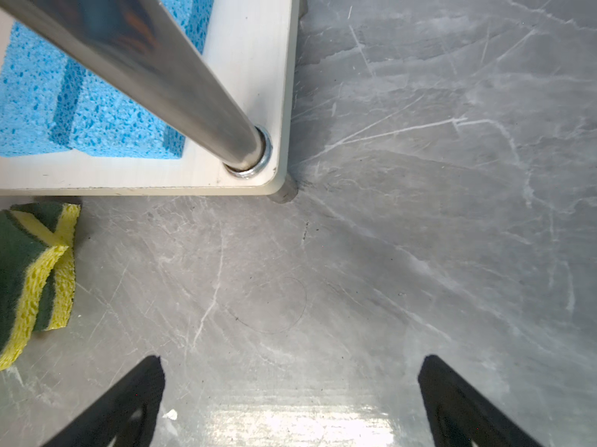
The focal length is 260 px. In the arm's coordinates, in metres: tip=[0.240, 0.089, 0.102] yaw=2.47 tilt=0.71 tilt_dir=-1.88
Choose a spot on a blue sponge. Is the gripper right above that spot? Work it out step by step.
Blue sponge: pixel (57, 109)
Spot straight below the gripper: (330, 323)
Offset right in the image ≈ -0.172 m
Offset up in the image ≈ 0.137 m
Image right, in the arm's axes = (cos(yaw), sin(yaw)) = (cos(2.47), sin(2.47)) = (-0.783, 0.622)
Image up, in the arm's axes = (-sin(yaw), cos(yaw)) = (-0.622, -0.783)
Move = offset right · image right + offset up · image up = -0.172 · (-0.783, 0.622) + 0.137 · (-0.622, -0.783) = (0.049, -0.214) m
New position = tip + move = (0.240, 0.089) + (0.049, -0.214) = (0.289, -0.125) m
Distance to move = √(0.049² + (-0.214)²) = 0.220 m
Lined up (within 0.02 m)? 0.220 ≥ 0.02, so no
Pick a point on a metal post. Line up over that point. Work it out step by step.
Metal post: pixel (123, 37)
Spot straight below the gripper: (330, 323)
Offset right in the image ≈ -0.030 m
Offset up in the image ≈ 0.090 m
Image right, in the arm's axes = (cos(yaw), sin(yaw)) = (cos(2.47), sin(2.47)) = (-0.783, 0.622)
Image up, in the arm's axes = (-sin(yaw), cos(yaw)) = (-0.622, -0.783)
Move = offset right · image right + offset up · image up = -0.030 · (-0.783, 0.622) + 0.090 · (-0.622, -0.783) = (-0.032, -0.089) m
New position = tip + move = (0.240, 0.089) + (-0.032, -0.089) = (0.208, 0.000) m
Distance to move = √((-0.032)² + (-0.089)²) = 0.095 m
Lined up already (within 0.02 m)? 0.095 ≥ 0.02, so no
